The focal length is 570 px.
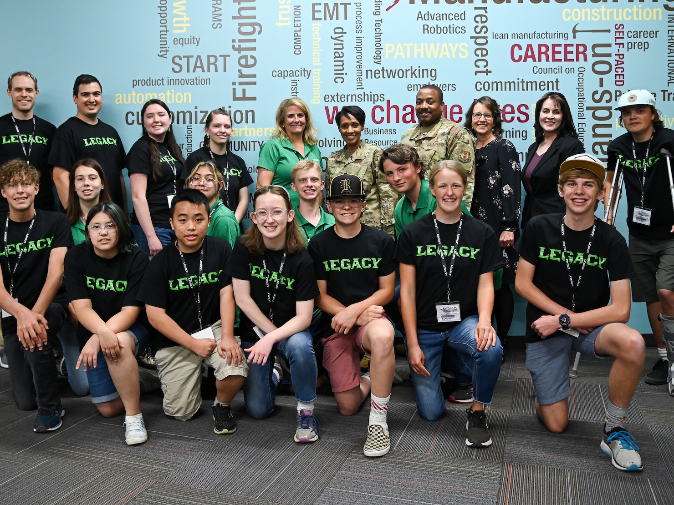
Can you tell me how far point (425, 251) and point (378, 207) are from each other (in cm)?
93

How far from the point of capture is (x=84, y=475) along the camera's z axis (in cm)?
218

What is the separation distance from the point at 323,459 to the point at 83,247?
5.16 ft

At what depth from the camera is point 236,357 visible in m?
2.63

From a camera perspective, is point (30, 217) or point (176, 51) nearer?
point (30, 217)

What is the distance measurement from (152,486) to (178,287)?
0.96 meters

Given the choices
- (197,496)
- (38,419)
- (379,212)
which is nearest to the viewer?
(197,496)

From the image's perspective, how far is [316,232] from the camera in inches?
125

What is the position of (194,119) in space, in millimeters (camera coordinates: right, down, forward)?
(-1056, -981, 4127)

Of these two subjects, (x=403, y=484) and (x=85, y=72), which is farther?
(x=85, y=72)

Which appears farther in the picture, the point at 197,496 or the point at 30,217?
the point at 30,217

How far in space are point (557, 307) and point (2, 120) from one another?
3.65m

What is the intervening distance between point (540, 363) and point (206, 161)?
2138 mm

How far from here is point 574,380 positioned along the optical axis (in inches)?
136

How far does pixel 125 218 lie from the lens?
287 centimetres

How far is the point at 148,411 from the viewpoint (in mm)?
2875

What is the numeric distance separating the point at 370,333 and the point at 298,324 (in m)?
0.34

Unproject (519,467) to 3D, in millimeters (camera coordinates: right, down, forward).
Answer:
(716, 847, 2284)

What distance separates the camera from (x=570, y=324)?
2532 millimetres

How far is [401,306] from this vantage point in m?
2.70

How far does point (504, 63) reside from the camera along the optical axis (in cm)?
408

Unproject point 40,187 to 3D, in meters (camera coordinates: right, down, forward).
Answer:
(-2.03, -0.44, 3.76)

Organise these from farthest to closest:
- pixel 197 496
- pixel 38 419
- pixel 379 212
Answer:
pixel 379 212
pixel 38 419
pixel 197 496
